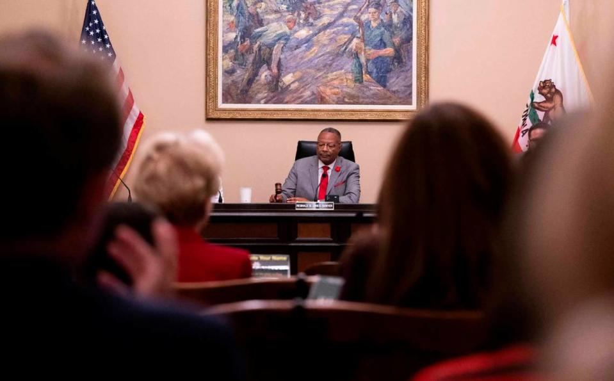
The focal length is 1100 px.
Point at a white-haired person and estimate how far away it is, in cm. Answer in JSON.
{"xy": [189, 202], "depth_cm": 411.5}
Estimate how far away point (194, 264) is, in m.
4.088
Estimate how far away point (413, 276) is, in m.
3.746
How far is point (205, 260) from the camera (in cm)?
410.0
